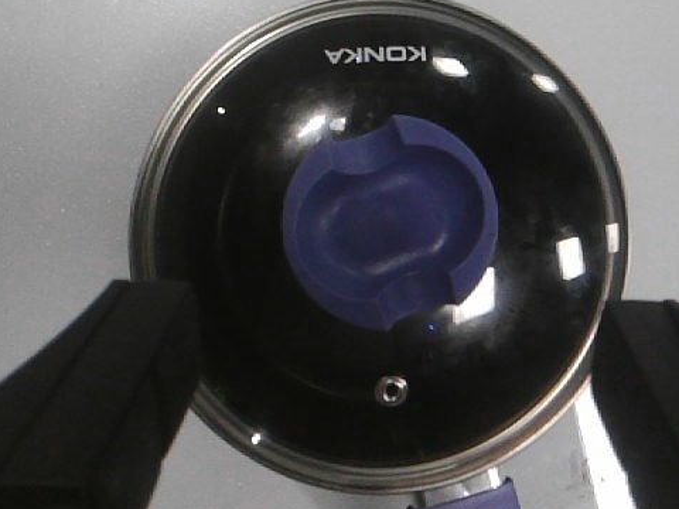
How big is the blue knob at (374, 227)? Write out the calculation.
Real size ≈ 6.0 cm
Edge pixels: (289, 259), (491, 184)
Apparent size = √((491 − 289)² + (259 − 184)²) = 215 px
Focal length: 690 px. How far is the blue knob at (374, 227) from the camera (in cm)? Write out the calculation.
Depth = focal length × real size ÷ apparent size = 690 × 6.0 ÷ 215 = 19.3 cm
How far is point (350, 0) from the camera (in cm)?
25.4
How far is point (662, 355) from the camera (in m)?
0.091
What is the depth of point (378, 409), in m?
0.230
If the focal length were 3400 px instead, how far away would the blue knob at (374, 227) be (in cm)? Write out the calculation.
Depth = focal length × real size ÷ apparent size = 3400 × 6.0 ÷ 215 = 94.9 cm
